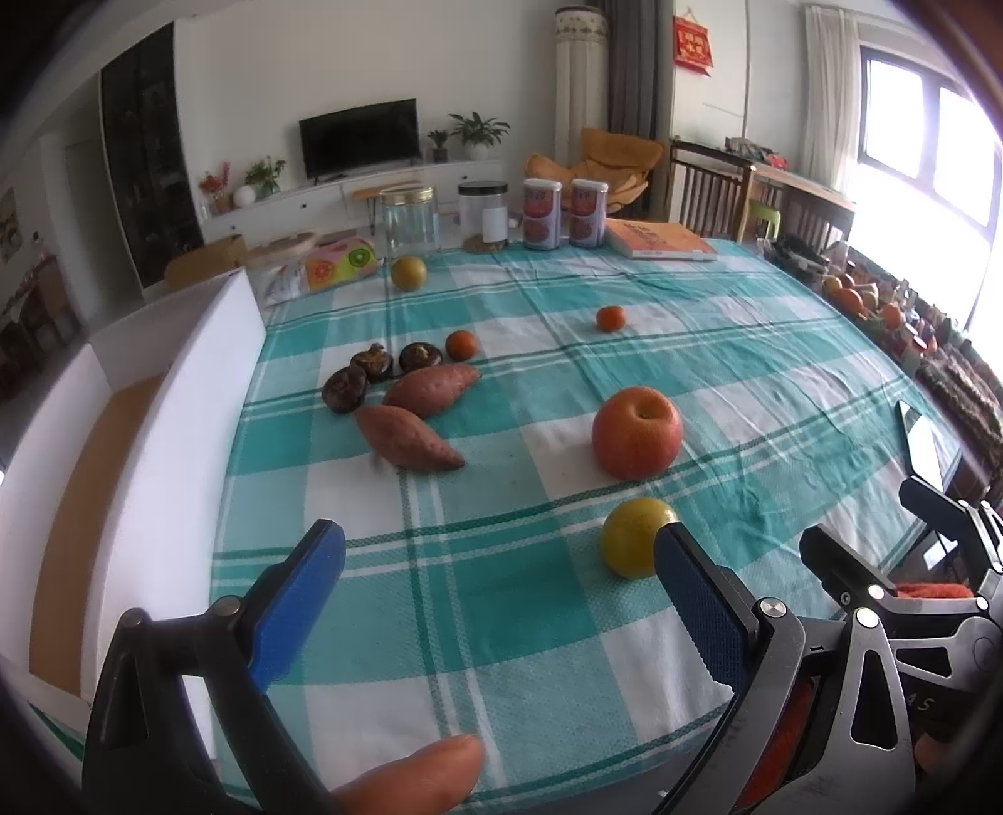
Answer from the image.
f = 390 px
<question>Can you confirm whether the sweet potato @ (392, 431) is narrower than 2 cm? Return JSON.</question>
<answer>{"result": false}</answer>
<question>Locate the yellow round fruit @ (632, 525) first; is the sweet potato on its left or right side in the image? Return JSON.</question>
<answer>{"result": "left"}</answer>
